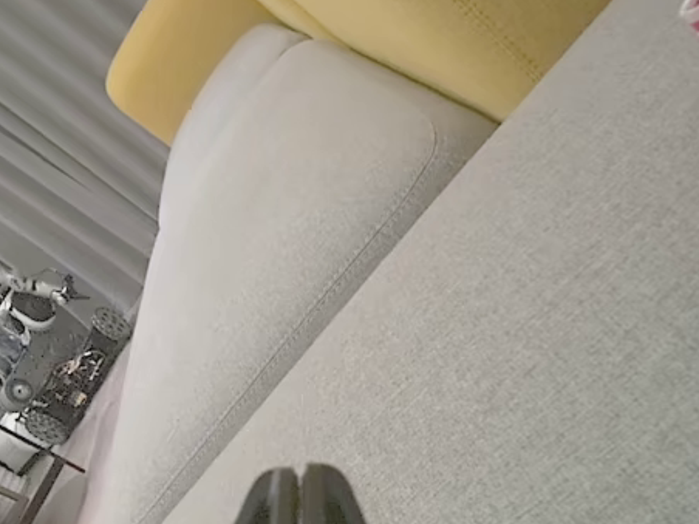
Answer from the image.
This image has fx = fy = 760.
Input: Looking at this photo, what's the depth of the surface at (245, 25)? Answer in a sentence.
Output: The surface at (245, 25) has a depth from the camera of 279 cm.
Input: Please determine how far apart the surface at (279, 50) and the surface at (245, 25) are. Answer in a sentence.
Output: The 3D distance between the surface at (279, 50) and the surface at (245, 25) comes to 99 cm.
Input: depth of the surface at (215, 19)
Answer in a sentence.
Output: The range from the camera to the surface at (215, 19) is 279 cm.
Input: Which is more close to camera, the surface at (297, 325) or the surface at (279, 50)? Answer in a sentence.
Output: Depth-wise, of the surface at (297, 325) and the surface at (279, 50), the nearer is the surface at (297, 325).
